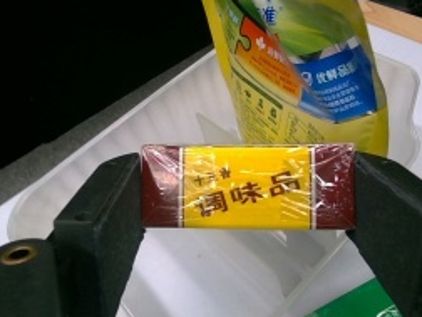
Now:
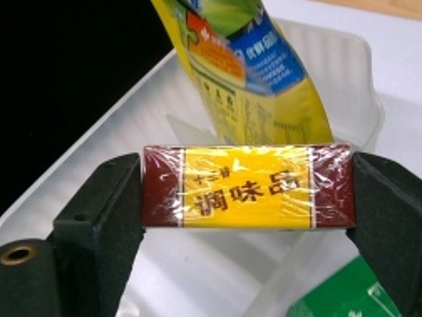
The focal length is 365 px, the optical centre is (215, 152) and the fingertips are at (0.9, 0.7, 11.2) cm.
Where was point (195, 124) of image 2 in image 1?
[221, 125]
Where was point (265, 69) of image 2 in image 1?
[333, 96]
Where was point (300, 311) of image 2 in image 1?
out of view
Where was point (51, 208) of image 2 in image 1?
[57, 201]
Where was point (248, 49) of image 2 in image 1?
[319, 74]
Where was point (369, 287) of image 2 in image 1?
[380, 311]
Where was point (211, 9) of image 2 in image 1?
[287, 26]
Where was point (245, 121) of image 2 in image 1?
[287, 136]
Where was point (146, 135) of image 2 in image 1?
[178, 129]
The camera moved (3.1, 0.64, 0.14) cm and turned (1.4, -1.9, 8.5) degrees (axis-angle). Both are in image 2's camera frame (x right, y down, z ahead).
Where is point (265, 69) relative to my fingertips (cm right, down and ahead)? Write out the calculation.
Match in image 1: (333, 96)
Lens distortion: small
Corrected for the turn = (333, 96) rotated by (-1.4, 1.9, -8.5) degrees = (337, 87)
Parallax in x = 337 - 265 = 72 px
Pixels from centre = 337 - 215 = 122 px
Depth = (focal length * move right - pixels from centre * move ahead) / parallax = (365 * 3.1 - 122 * 0.14) / 72 = (1131.5 - 17.08) / 72 = 1114.42 / 72 = 15.5 cm
Right of the camera = (x - centre x) * depth / focal length = (265 - 215) * 15.5 / 365 = 2.1 cm
Down from the camera = (y - centre y) * depth / focal length = (69 - 152) * 15.5 / 365 = -3.5 cm
From the fingertips = (right, down, depth) - fingertips = (2.1, -3.5, 15.5) - (0.9, 0.7, 11.2) = (1.2, -4.2, 4.3) cm
Between the fingers? no
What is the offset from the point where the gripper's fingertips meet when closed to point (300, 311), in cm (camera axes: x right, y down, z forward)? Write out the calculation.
Match in image 1: out of view, so can't triangulate
Depth: about 21.1 cm
Right of the camera = (x - centre x) * depth / focal length = (300 - 215) * 21.1 / 365 = 4.9 cm
Down from the camera = (y - centre y) * depth / focal length = (311 - 152) * 21.1 / 365 = 9.2 cm
From the fingertips = (right, down, depth) - fingertips = (4.9, 9.2, 21.1) - (0.9, 0.7, 11.2) = (4.0, 8.5, 9.9) cm
Between the fingers? no
